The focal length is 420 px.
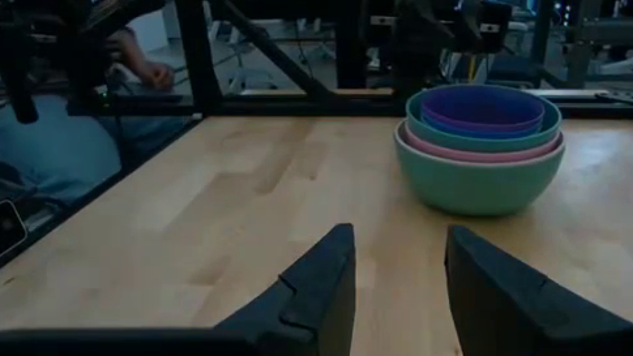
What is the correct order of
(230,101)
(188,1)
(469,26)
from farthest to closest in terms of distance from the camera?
1. (230,101)
2. (188,1)
3. (469,26)

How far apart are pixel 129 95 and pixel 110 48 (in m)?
0.104

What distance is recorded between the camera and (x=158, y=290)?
0.356 metres

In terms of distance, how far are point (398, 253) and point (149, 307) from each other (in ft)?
0.681

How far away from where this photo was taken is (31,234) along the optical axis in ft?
1.445

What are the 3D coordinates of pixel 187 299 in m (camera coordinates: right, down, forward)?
(-0.101, 0.095, 0.343)

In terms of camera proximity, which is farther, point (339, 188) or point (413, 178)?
point (339, 188)

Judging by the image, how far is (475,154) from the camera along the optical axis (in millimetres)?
359

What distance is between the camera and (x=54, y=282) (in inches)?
14.83

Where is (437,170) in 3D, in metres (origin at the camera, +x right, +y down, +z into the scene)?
(0.111, -0.007, 0.378)

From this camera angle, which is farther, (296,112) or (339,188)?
(296,112)

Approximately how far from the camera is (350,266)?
86 mm

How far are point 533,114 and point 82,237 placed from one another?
1.533ft

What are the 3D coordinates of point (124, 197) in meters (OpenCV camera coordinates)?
(-0.221, 0.022, 0.509)

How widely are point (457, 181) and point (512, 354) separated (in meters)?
0.326

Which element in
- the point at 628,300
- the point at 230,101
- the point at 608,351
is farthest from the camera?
the point at 230,101

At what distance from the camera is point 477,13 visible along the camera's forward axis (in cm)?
50.5

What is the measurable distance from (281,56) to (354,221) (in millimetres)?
369

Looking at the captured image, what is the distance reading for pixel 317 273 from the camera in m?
0.076

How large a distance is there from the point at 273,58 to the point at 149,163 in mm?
256

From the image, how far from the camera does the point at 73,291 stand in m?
0.364

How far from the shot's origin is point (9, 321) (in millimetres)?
339

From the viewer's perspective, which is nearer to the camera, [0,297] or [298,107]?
[0,297]
